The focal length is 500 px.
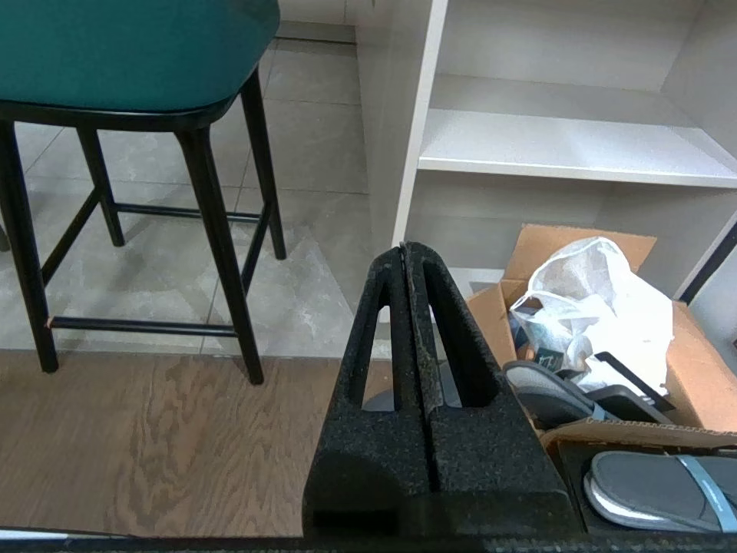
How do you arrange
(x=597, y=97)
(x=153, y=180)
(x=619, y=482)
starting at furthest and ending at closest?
(x=153, y=180), (x=597, y=97), (x=619, y=482)

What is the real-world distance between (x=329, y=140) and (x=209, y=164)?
1061 mm

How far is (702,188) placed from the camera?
901mm

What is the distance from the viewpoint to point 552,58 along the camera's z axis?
0.98 metres

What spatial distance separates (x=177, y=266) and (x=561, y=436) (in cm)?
92.6

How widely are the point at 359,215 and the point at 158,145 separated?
2.346ft

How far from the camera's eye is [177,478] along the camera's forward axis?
0.83 metres

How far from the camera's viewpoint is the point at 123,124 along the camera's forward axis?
0.61m

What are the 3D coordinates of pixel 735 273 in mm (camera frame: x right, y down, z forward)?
(641, -4, 867)

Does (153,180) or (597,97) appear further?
(153,180)

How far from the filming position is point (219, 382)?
3.195ft

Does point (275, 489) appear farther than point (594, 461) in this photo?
Yes

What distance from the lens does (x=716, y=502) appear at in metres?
0.57

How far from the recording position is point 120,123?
608 millimetres

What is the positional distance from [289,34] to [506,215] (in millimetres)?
1639

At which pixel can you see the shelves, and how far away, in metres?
(586,146), 0.820 metres

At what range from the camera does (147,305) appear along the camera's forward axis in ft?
3.61

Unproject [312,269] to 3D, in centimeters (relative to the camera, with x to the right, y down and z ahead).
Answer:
(-13.6, -1.4, 122.9)
